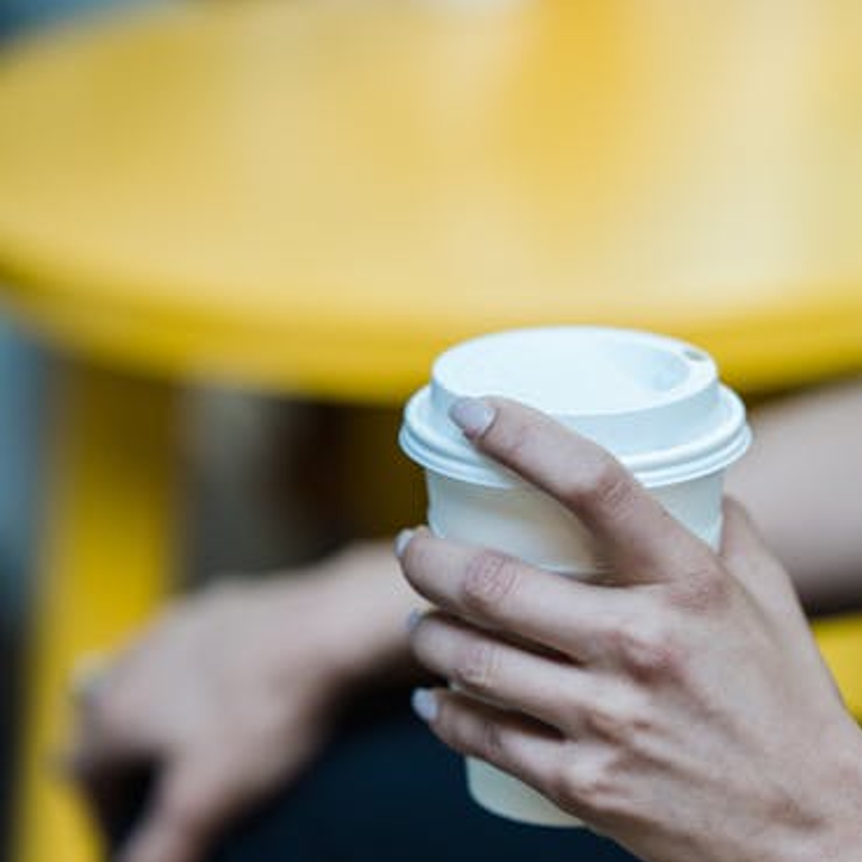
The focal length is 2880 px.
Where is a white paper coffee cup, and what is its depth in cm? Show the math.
Pixel: (597, 404)
Opposite edges: (471, 790), (630, 329)
Size in the image = sqrt((630 - 471)^2 + (790 - 329)^2) = 488 px
Real size ≈ 11.3 cm
Distance from the camera = focal length * real size / size in the image = 2880 * 11.3 / 488 = 66.7 cm
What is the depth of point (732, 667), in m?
0.64
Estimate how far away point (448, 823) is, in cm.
99.0
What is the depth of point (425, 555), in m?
0.66
